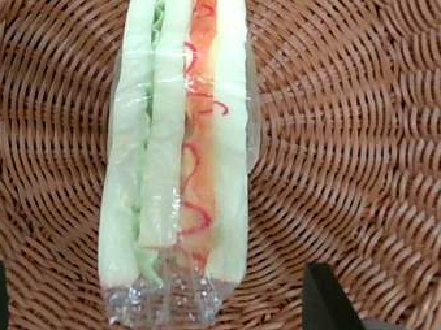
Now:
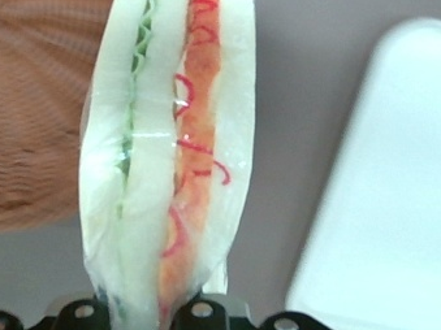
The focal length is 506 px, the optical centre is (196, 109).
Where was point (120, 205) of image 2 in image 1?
moved
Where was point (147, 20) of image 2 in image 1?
moved
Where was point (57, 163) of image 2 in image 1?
out of view
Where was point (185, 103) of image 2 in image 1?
moved
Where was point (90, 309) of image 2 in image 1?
on the gripper
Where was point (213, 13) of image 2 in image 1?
moved
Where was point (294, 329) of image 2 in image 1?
on the gripper
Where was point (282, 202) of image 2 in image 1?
out of view
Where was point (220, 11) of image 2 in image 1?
moved
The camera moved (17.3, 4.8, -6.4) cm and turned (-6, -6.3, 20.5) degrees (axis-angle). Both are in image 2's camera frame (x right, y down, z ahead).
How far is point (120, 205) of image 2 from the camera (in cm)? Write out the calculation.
Same point in image 1: it moved, so can't triangulate
Depth ≈ 12.8 cm
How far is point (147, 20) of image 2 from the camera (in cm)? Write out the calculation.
Same point in image 1: it moved, so can't triangulate
Depth ≈ 16.2 cm
